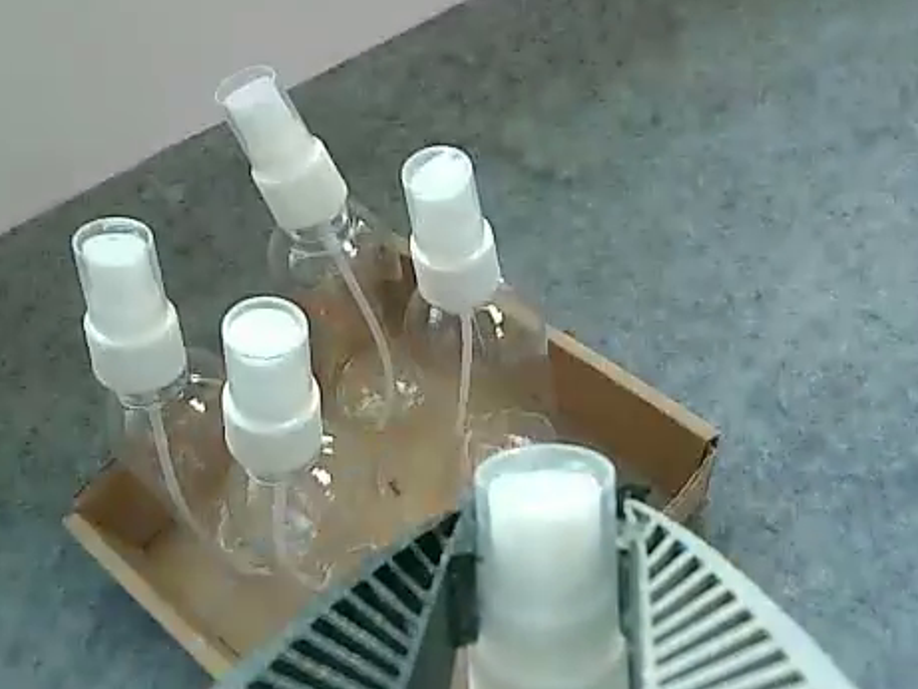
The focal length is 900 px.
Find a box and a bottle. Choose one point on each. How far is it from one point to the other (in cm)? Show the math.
Box: pixel (222, 614), depth ≈ 31.1 cm
Bottle: pixel (331, 263), depth ≈ 28.0 cm
Difference in the image plane ≈ 12.5 cm
Depth difference = 31.1 - 28.0 = 3.1 cm
Straight-line distance = sqrt(difference in the image plane^2 + depth difference^2) = sqrt(12.5^2 + 3.1^2) = 12.9 cm
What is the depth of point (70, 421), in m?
0.365
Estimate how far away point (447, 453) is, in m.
0.337
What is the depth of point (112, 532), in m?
0.310
